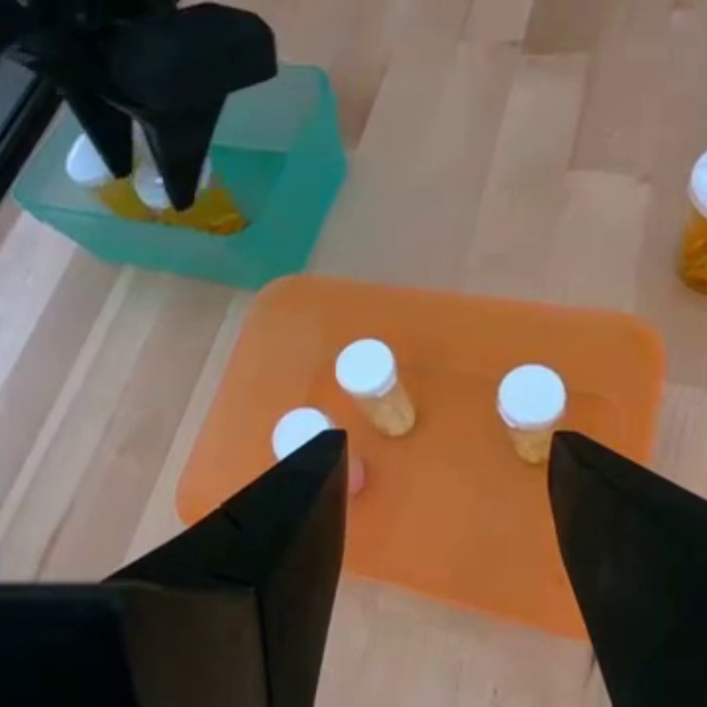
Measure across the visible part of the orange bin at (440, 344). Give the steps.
Physical size ≈ 14.1 cm
Opposite edges: (379, 579), (467, 296)
Size in pixels = sqrt((467 - 379)^2 + (579 - 296)^2) = 296 px
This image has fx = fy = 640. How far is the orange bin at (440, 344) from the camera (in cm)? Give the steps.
Depth = focal length * physical size / size in pixels = 640 * 14.1 / 296 = 30.5 cm
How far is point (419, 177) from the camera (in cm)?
41.3
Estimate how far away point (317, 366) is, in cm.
35.9
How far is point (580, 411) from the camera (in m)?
0.32
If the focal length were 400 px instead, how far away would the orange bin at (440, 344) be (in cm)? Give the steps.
Depth = focal length * physical size / size in pixels = 400 * 14.1 / 296 = 19.1 cm
